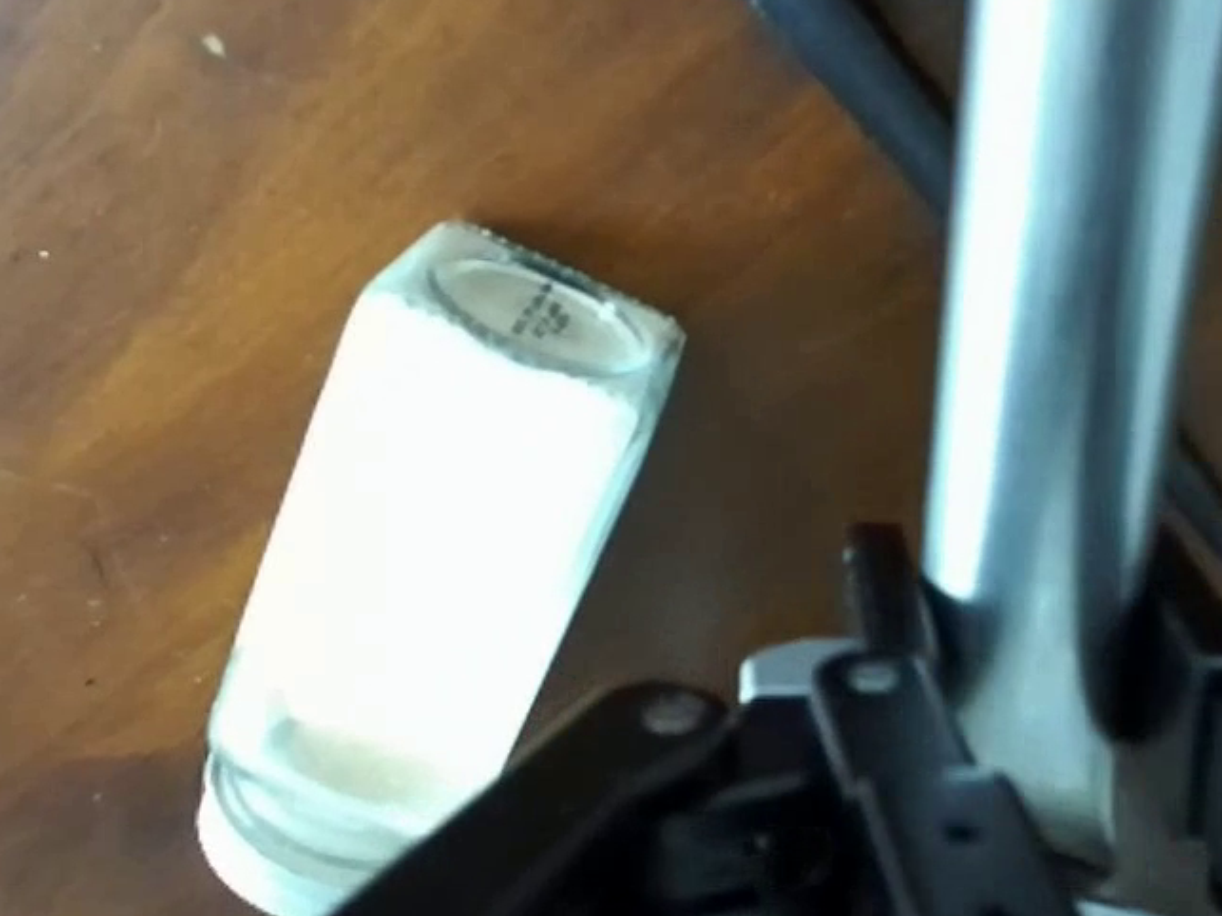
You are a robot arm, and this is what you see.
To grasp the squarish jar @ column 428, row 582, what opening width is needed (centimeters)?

roughly 4.3 cm

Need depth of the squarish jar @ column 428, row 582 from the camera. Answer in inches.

Somewhere near 7.6 in.

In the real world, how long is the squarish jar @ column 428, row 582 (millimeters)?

Looks like 111 mm.

